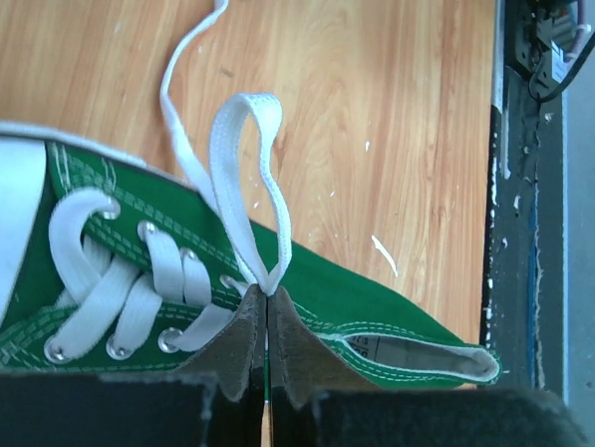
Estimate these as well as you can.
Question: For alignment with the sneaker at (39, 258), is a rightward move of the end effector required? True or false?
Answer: false

